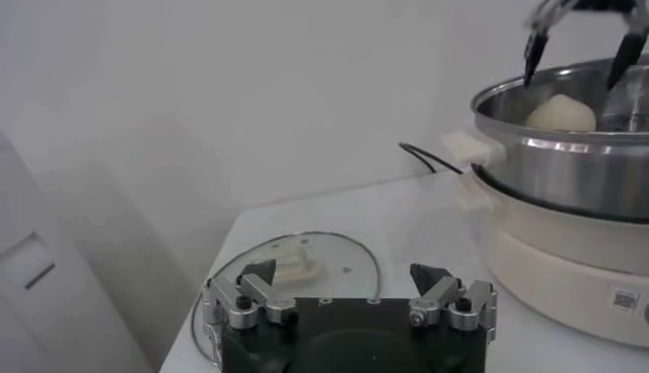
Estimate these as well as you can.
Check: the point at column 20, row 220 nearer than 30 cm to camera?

no

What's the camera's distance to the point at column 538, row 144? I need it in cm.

approximately 28.8 cm

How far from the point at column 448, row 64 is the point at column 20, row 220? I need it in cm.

approximately 84.0 cm

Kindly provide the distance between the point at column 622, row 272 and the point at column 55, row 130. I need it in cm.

approximately 96.8 cm

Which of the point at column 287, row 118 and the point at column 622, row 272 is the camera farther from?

the point at column 287, row 118

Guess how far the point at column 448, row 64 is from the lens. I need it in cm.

approximately 64.9 cm

